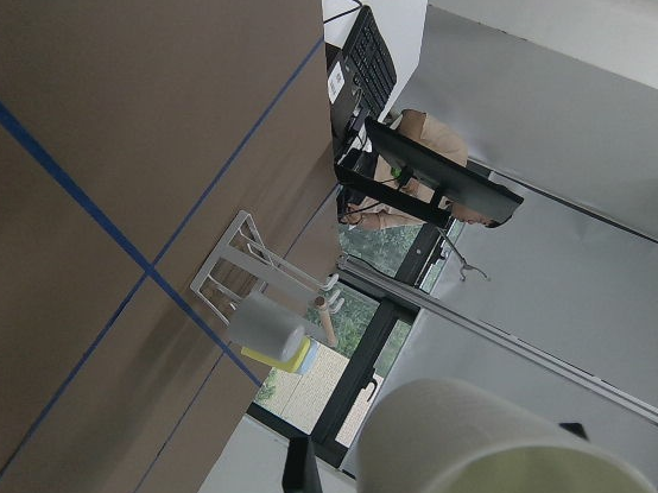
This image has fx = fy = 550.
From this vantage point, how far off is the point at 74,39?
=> 38.7 cm
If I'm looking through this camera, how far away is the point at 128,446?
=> 80.0 cm
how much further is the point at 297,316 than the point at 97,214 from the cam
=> 24.5 cm
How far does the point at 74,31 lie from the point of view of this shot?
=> 38.4 cm
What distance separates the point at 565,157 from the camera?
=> 262.6 cm
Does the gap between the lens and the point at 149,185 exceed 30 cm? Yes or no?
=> yes
